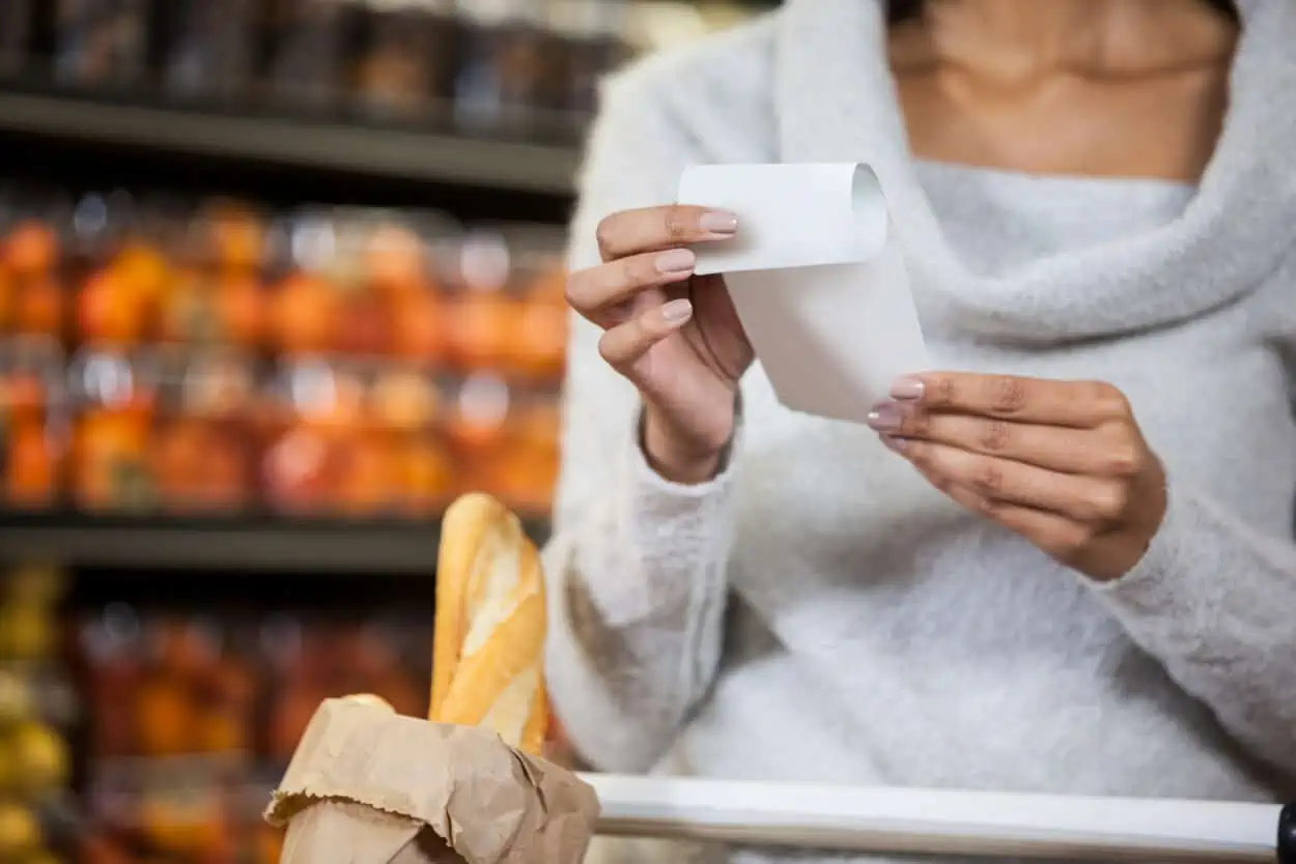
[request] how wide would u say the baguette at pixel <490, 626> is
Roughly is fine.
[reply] 2 inches
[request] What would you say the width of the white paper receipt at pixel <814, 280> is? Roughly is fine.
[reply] 4 inches
